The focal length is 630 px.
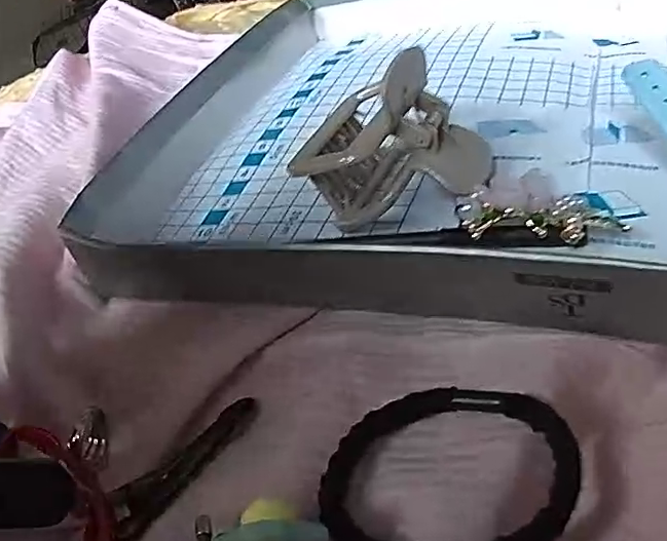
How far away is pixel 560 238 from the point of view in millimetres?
179

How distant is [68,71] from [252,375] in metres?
0.342

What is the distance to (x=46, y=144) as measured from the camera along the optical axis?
363 mm

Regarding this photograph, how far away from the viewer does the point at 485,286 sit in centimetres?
15.8

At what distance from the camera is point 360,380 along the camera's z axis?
163 mm

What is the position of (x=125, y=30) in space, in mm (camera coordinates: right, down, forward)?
(-149, -189, 437)

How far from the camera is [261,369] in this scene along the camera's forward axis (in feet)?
0.592

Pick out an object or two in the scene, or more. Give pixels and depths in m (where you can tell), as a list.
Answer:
- black hair tie [451,475]
- red cord bracelet [93,519]
- silver ring [93,429]
- grey tray [606,315]: 0.146 m
- black hair clip [183,470]: 0.153 m

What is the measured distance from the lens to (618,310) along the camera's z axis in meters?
0.143

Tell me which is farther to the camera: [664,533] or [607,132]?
[607,132]

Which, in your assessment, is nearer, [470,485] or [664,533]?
[664,533]

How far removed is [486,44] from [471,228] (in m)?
0.163

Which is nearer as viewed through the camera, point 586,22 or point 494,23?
point 586,22

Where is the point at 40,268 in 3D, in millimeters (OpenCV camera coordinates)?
(-123, -5, 248)

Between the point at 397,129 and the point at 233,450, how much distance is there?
0.362 feet

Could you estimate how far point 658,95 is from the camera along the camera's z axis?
18.0cm

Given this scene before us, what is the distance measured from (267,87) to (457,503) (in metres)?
0.275

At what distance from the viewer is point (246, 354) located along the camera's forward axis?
187 millimetres
